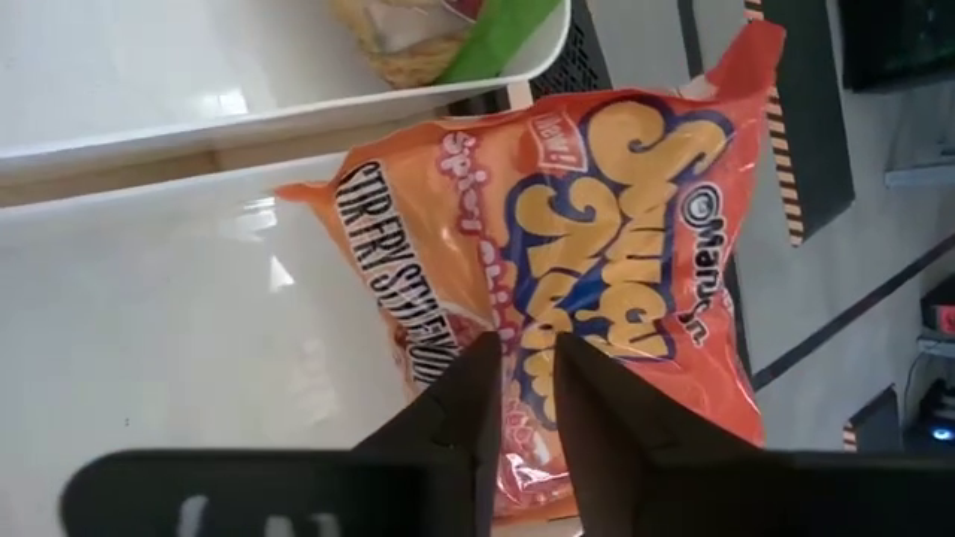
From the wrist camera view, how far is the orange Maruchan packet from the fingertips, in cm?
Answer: roughly 3.2 cm
